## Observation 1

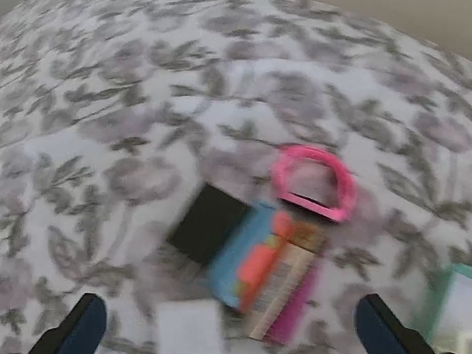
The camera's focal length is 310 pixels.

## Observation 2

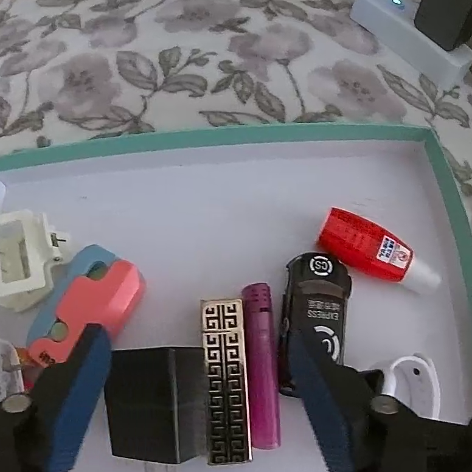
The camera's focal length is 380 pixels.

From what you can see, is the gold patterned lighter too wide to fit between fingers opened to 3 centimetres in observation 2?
No
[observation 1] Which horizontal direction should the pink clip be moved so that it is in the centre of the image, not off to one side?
left
